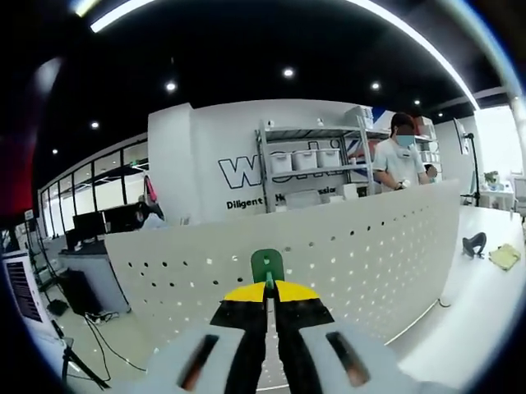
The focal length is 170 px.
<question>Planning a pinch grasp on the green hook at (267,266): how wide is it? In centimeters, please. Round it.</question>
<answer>Approximately 2 centimeters.</answer>
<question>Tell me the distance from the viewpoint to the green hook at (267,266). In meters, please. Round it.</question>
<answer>The green hook at (267,266) sits about 0.13 meters away.</answer>
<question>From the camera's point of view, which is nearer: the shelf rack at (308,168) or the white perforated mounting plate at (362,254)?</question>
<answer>The white perforated mounting plate is closer.</answer>
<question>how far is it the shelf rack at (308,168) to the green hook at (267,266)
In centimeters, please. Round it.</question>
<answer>The distance is about 209 centimeters.</answer>
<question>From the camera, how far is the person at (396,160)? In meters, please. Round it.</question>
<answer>Approximately 1.23 meters.</answer>
